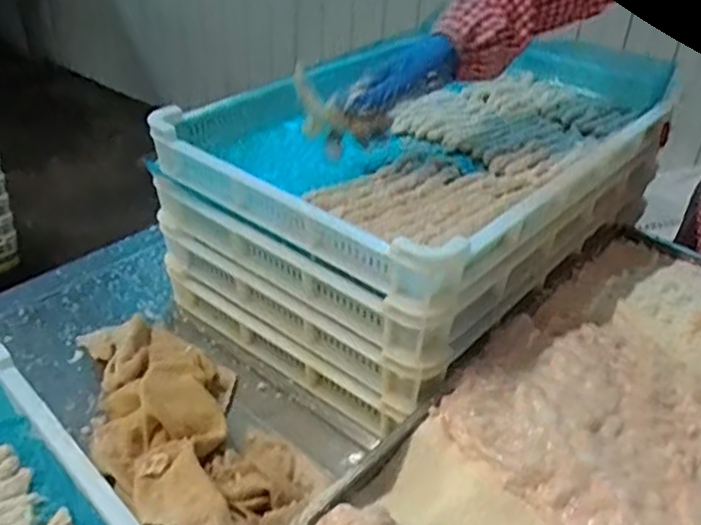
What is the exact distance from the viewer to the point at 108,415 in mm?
707

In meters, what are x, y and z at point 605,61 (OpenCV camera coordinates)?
(0.368, -0.290, 1.023)

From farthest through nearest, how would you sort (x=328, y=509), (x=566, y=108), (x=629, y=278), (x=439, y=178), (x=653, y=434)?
(x=566, y=108) → (x=629, y=278) → (x=439, y=178) → (x=653, y=434) → (x=328, y=509)

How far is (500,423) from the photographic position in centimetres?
61.4

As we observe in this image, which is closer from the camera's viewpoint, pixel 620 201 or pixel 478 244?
pixel 478 244

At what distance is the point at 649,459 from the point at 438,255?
243 mm

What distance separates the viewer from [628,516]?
541 millimetres

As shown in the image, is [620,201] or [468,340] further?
[620,201]

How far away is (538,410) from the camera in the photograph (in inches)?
24.19

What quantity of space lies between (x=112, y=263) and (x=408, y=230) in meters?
0.479

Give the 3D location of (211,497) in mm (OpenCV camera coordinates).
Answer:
(-114, 193, 583)

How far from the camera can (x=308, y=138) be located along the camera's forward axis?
0.766 meters

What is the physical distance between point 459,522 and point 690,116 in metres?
1.631

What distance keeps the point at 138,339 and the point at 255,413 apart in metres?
0.164

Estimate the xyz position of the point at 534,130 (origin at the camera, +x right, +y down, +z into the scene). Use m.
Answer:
(0.229, -0.165, 0.886)

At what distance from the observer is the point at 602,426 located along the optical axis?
23.97 inches

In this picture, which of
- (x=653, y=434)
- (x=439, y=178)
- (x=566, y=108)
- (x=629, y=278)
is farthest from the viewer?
(x=566, y=108)

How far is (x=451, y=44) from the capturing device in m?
0.732

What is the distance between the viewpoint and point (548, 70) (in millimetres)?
1044

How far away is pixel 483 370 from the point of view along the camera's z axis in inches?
26.08

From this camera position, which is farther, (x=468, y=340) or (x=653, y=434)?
(x=468, y=340)

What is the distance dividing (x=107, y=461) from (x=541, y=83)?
756 millimetres

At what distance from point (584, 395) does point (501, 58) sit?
0.361m
